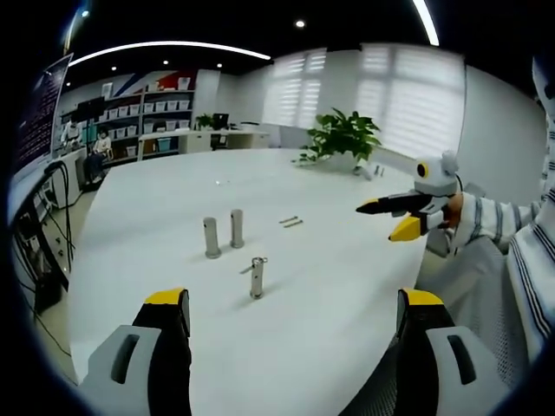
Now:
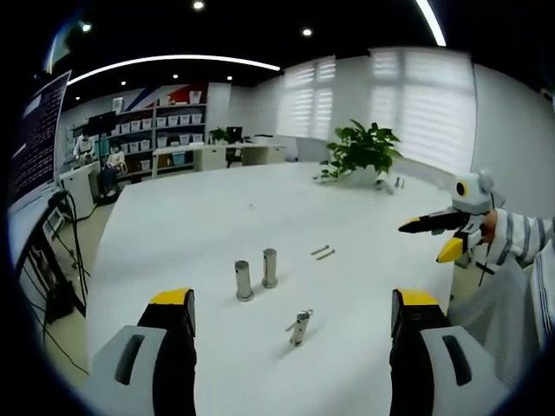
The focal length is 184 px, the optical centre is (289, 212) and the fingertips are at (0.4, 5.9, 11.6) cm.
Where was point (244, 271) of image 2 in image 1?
[211, 226]
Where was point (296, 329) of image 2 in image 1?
[252, 277]
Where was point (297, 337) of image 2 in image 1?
[256, 288]
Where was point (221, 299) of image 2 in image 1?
[190, 256]
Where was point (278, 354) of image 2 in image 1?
[238, 304]
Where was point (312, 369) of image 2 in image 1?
[270, 321]
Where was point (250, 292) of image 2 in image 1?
[217, 250]
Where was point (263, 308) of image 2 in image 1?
[228, 265]
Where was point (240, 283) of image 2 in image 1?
[208, 241]
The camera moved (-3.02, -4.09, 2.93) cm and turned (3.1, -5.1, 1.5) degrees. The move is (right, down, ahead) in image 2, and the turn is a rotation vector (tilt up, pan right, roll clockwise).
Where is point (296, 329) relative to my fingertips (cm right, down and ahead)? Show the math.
Same point in image 1: (252, 277)
Lens distortion: too large to triangulate
Estimated depth ≈ 17.3 cm
Right of the camera ≈ 0.7 cm
Down from the camera ≈ 12.9 cm
From the fingertips = (right, down, depth) − fingertips = (0.7, 12.9, 17.3) − (0.4, 5.9, 11.6) = (0.3, 7.0, 5.7) cm
Would the fingertips close on that exact spot? no
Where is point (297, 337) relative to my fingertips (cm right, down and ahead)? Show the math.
Same point in image 1: (256, 288)
Lens distortion: too large to triangulate
Estimated depth ≈ 17.9 cm
Right of the camera ≈ 1.0 cm
Down from the camera ≈ 14.6 cm
From the fingertips = (right, down, depth) − fingertips = (1.0, 14.6, 17.9) − (0.4, 5.9, 11.6) = (0.6, 8.7, 6.3) cm
Would the fingertips close on that exact spot? no
